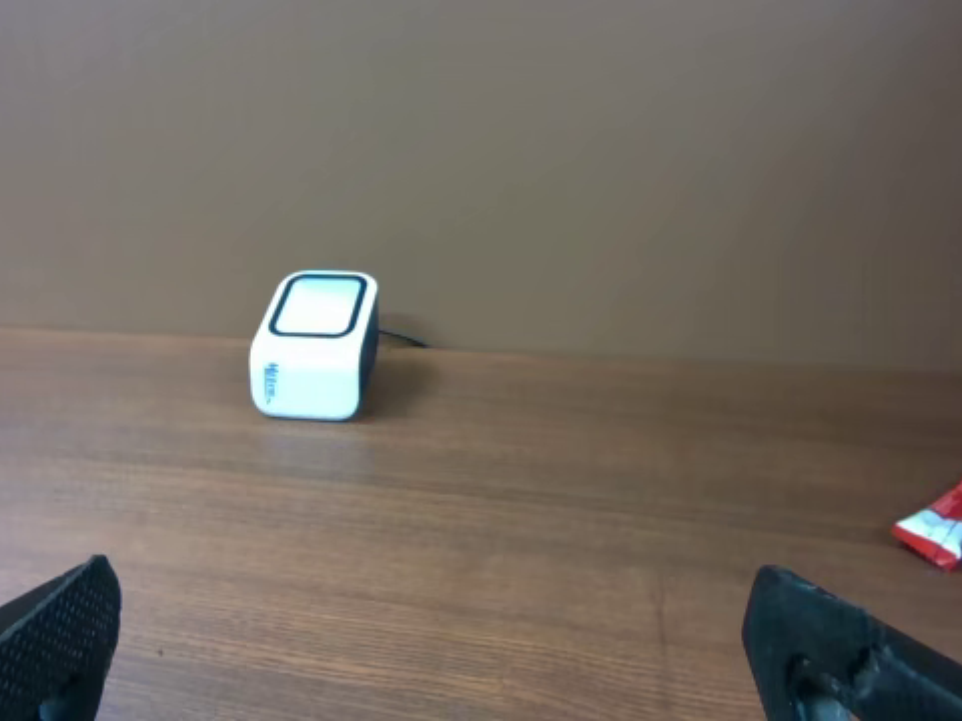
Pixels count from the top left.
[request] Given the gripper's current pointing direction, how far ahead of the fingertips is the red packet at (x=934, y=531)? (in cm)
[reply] 23 centimetres
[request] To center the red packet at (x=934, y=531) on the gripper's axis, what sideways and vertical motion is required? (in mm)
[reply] right 288 millimetres; down 174 millimetres
